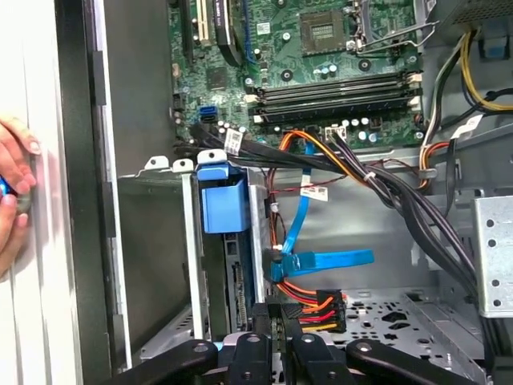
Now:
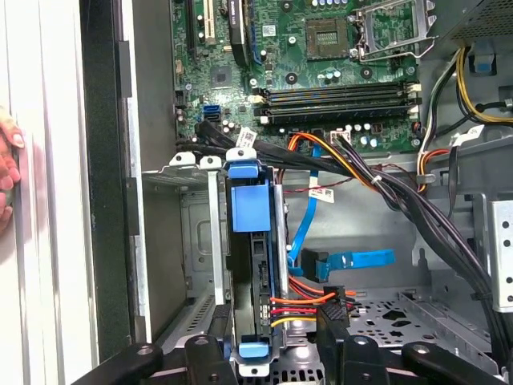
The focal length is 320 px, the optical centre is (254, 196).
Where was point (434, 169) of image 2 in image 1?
[440, 163]
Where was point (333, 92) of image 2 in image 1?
[330, 87]
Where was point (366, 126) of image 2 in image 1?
[364, 120]
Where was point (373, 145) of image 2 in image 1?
[373, 140]
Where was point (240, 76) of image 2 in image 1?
[235, 76]
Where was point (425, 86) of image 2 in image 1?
[429, 75]
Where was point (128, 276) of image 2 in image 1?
[105, 276]
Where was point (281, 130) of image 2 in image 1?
[276, 128]
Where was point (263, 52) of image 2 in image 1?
[256, 51]
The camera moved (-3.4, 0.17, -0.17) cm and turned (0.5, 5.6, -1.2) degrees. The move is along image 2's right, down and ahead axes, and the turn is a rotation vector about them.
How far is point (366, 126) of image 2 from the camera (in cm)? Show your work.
Match in image 1: (364, 120)
Lens distortion: small
Corrected for the turn = (364, 120) rotated by (-0.5, -5.6, 1.2) degrees = (331, 127)
Parallax in x = 331 - 366 = -35 px
Pixels from centre = 331 - 254 = 77 px
Depth = (focal length * move right - pixels from centre * move ahead) / parallax = (320 * (-3.4) - 77 * (-0.17)) / (-35) = (-1088 - (-13.09)) / (-35) = -1074.91 / (-35) = 30.7 cm
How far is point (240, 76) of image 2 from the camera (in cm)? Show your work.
Match in image 1: (235, 76)
Lens distortion: small
Corrected for the turn = (235, 76) rotated by (-0.5, -5.6, 1.2) degrees = (206, 77)
Parallax in x = 206 - 240 = -34 px
Pixels from centre = 206 - 254 = -48 px
Depth = (focal length * move right - pixels from centre * move ahead) / parallax = (320 * (-3.4) - (-48) * (-0.17)) / (-34) = (-1088 - 8.16) / (-34) = -1096.16 / (-34) = 32.2 cm
